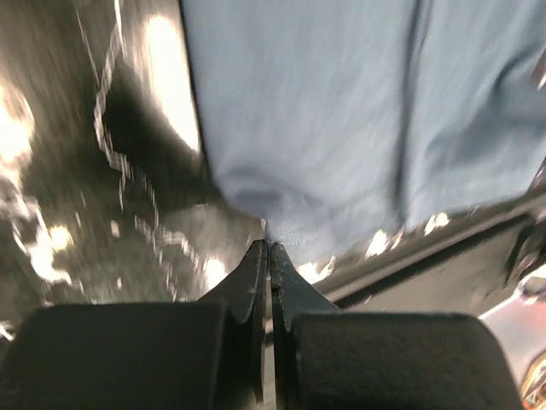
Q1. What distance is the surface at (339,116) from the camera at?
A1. 0.174m.

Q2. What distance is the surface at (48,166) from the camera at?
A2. 0.124m.

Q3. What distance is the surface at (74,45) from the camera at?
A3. 0.112m.

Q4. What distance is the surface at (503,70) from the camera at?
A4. 0.213m.

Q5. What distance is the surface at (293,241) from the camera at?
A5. 0.186m.

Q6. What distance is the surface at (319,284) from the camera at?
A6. 0.233m.

